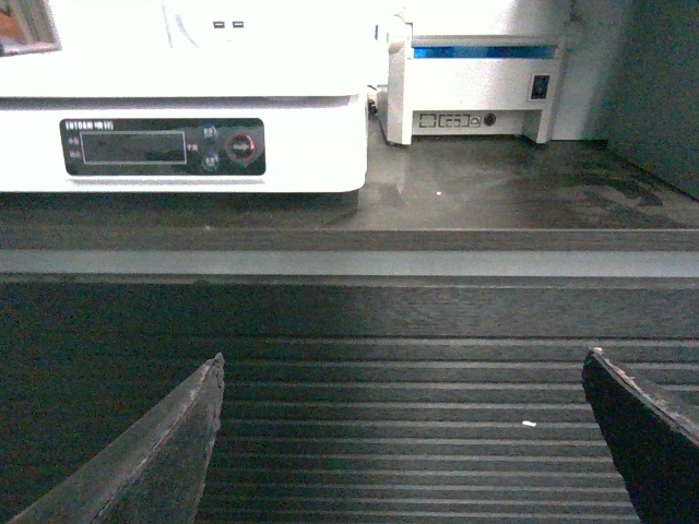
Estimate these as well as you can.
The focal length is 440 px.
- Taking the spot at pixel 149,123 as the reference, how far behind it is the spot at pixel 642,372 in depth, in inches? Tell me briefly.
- Something like 2.5 inches.
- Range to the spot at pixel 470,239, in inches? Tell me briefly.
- Around 11.5 inches.
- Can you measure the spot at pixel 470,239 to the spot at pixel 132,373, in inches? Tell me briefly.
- About 10.8 inches.
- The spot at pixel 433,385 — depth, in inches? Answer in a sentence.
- It's about 13.9 inches away.
